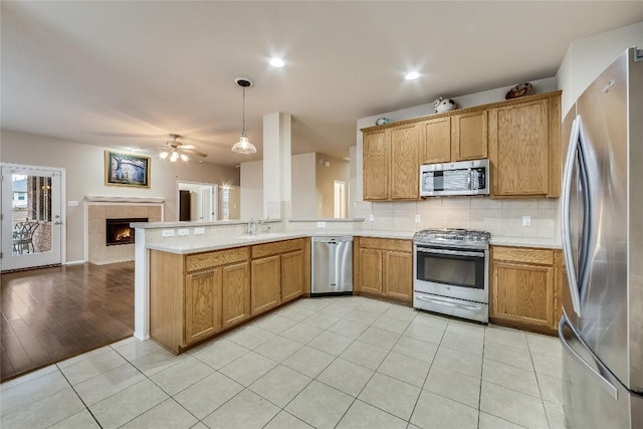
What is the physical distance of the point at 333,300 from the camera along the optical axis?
11.9 feet

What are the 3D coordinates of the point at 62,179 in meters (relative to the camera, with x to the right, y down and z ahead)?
(-5.40, -0.73, 5.64)

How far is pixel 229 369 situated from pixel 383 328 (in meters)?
1.53

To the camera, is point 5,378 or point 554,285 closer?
point 5,378

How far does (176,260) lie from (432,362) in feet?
7.47

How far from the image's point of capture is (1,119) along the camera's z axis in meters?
4.39

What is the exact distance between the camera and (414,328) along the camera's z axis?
2.80 metres

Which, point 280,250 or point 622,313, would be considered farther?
point 280,250

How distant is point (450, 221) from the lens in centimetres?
355

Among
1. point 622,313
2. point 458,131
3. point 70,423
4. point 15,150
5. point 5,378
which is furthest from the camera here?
point 15,150

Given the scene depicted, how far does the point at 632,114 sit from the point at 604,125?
0.16 metres

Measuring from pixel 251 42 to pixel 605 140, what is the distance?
252cm

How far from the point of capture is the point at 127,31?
2.26 meters

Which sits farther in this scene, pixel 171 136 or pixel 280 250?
pixel 171 136

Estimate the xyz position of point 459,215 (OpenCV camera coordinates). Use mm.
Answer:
(1784, 13, 3486)

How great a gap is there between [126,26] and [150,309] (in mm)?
2480

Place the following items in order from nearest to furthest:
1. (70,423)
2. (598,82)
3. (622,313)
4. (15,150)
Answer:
(622,313) < (598,82) < (70,423) < (15,150)

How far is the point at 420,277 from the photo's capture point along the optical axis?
3.25m

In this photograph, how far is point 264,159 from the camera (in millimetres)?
4152

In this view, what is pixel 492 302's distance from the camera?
9.46 feet

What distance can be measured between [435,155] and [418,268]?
143 cm

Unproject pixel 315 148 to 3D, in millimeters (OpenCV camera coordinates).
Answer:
(-135, -1620, 6594)

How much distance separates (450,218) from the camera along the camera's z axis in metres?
3.55
